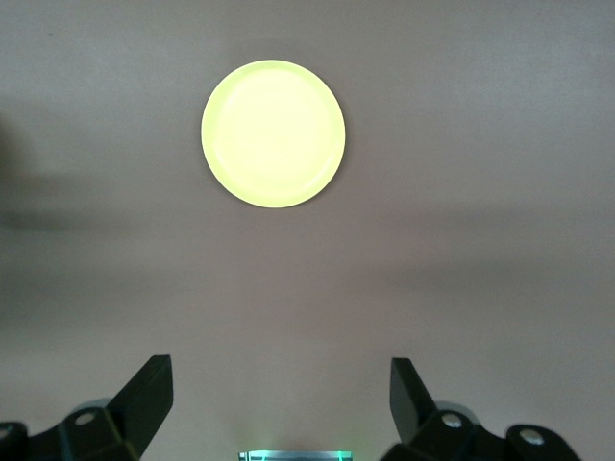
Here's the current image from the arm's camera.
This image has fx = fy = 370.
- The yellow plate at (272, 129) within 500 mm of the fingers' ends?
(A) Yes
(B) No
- (A) Yes
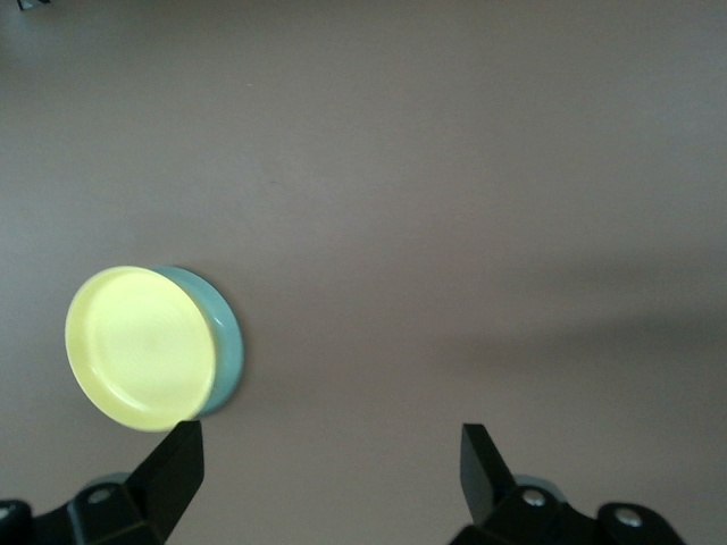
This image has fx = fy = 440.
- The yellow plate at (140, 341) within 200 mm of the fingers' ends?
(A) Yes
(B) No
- (B) No
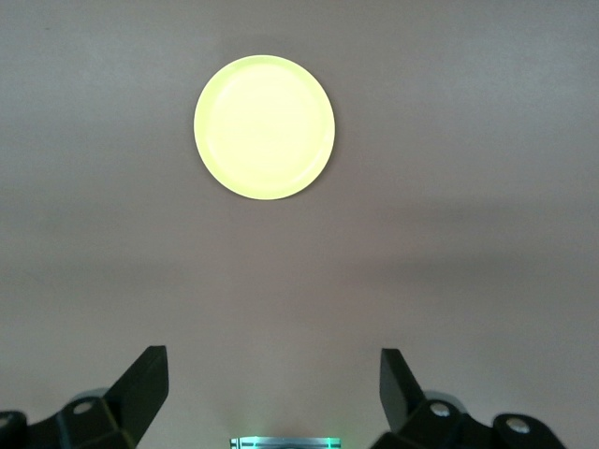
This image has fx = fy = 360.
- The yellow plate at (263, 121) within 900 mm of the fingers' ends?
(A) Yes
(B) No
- (A) Yes
